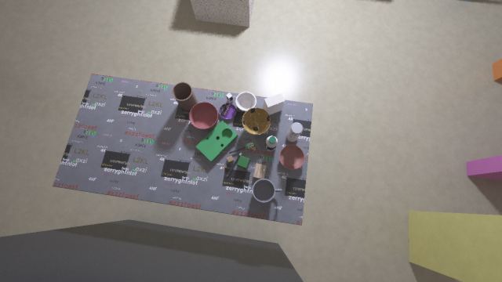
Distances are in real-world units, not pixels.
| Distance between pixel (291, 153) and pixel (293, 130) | 14.8 cm |
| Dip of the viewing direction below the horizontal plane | 76 deg |
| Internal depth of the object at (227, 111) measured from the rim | 1.0 cm |
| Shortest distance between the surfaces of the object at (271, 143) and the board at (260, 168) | 7.3 cm |
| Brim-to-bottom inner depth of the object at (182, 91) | 11.8 cm |
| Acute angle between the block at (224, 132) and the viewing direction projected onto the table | 44 deg |
